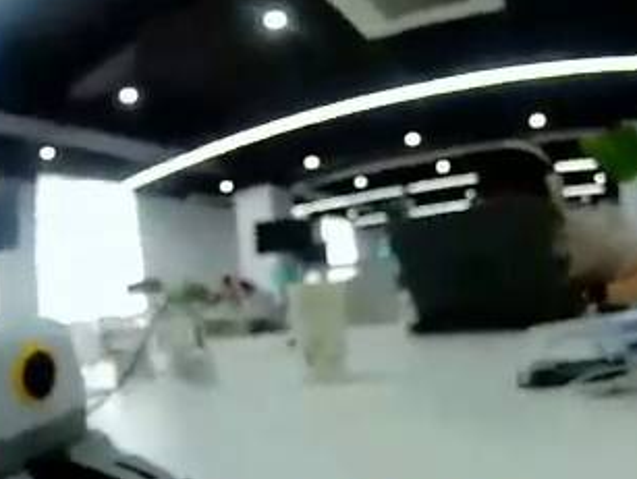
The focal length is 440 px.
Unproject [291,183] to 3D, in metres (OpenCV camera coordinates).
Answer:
(-0.407, -0.816, 6.430)

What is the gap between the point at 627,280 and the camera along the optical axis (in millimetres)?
833

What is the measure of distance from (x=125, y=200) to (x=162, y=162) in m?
0.753

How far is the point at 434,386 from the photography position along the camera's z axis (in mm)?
442

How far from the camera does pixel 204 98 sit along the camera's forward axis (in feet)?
14.575

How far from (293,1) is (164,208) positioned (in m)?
3.975

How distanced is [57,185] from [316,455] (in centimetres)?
557.7

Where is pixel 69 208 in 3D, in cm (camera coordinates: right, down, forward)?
(-313.7, -47.7, 487.0)

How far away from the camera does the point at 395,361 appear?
61.9 centimetres

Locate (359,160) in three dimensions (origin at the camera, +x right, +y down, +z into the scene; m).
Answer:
(0.550, -1.099, 6.080)

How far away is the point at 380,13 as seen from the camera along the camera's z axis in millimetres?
2809

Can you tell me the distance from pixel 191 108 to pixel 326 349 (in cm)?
465.5

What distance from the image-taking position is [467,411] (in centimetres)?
34.1

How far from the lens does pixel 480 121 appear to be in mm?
5497

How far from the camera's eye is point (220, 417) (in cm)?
44.4

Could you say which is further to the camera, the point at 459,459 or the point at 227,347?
the point at 227,347

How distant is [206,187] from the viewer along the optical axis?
6.757 m

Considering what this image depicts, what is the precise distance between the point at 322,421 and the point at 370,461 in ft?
0.381

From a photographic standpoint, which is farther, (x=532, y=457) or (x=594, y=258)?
(x=594, y=258)

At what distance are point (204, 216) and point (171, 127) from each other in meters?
1.909

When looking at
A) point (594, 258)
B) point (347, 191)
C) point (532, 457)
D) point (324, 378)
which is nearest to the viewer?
point (532, 457)

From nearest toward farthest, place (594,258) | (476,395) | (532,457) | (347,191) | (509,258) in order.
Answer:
(532,457)
(476,395)
(509,258)
(594,258)
(347,191)

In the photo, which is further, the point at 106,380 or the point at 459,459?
the point at 106,380
